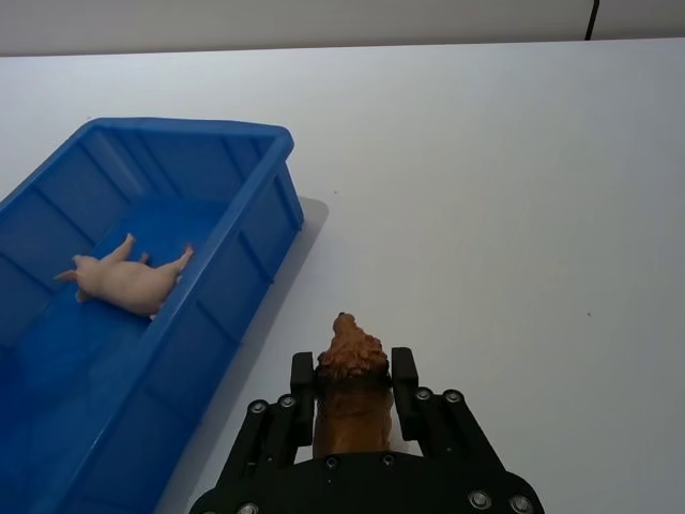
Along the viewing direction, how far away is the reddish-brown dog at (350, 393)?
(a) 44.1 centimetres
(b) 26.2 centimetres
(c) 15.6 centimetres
c
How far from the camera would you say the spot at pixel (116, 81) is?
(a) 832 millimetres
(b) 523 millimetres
b
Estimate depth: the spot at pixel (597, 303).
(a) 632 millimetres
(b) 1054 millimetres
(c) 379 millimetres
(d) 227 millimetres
d
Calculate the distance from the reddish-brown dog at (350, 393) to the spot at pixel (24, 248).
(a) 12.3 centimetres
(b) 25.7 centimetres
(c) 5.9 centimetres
b
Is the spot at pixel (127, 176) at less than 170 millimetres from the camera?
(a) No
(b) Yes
a
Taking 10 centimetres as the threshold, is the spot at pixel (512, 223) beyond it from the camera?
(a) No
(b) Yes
b
